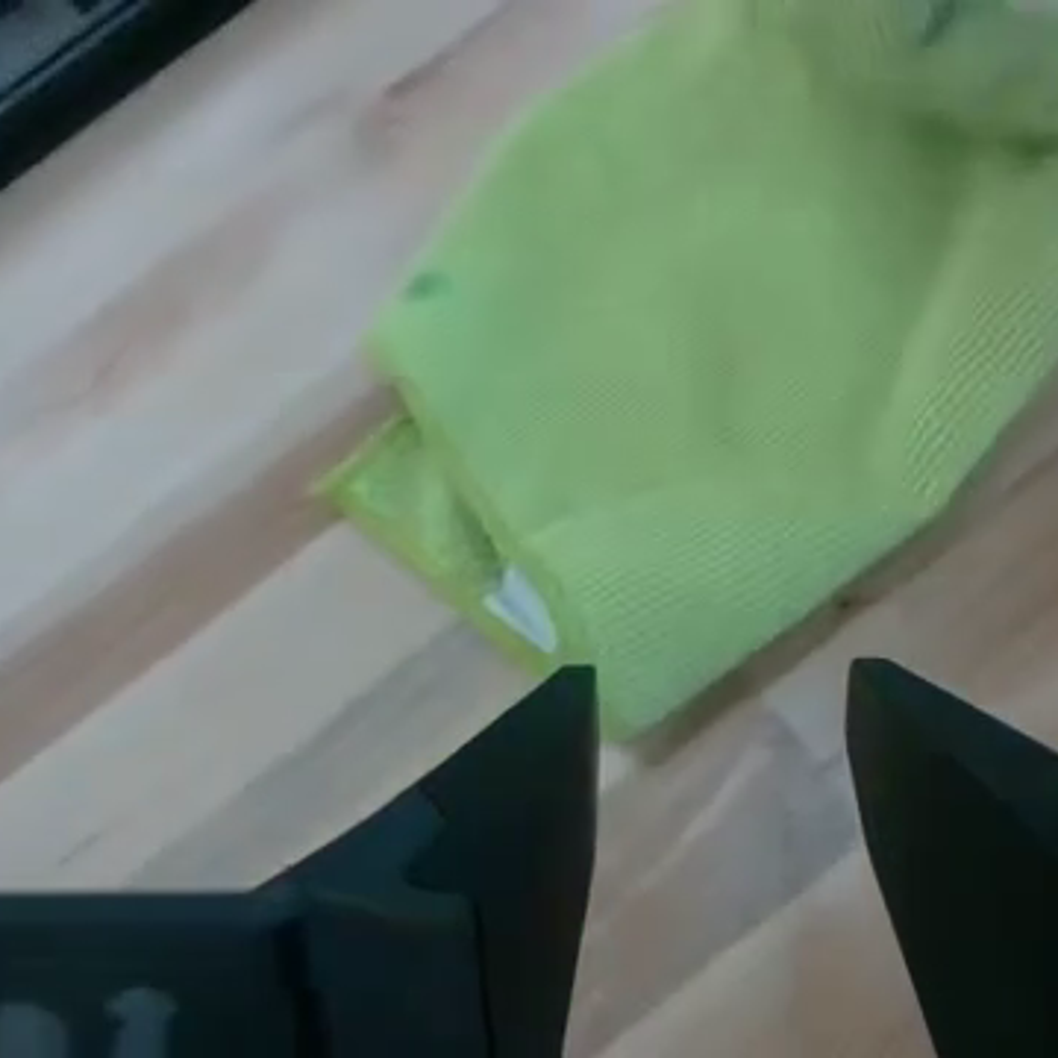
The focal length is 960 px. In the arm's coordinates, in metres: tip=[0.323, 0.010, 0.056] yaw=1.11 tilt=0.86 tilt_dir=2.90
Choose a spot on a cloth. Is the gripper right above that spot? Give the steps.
Cloth: pixel (780, 254)
Going straight down, the gripper lands at: (785, 824)
Error right in the picture ~ 0.011 m
Error up in the picture ~ 0.123 m
Picture right, in the arm's axes = (cos(yaw), sin(yaw)) = (cos(1.11), sin(1.11)) = (0.445, 0.896)
Picture up, in the arm's axes = (-sin(yaw), cos(yaw)) = (-0.896, 0.445)
Move = error right * picture right + error up * picture up = 0.011 * (0.445, 0.896) + 0.123 * (-0.896, 0.445) = (-0.105, 0.065) m
Goal = tip + move = (0.323, 0.010) + (-0.105, 0.065) = (0.218, 0.075) m
Distance to move = sqrt((-0.105)**2 + 0.065**2) = 0.123 m
Lined up (within 0.02 m)? 0.123 >= 0.02, so no
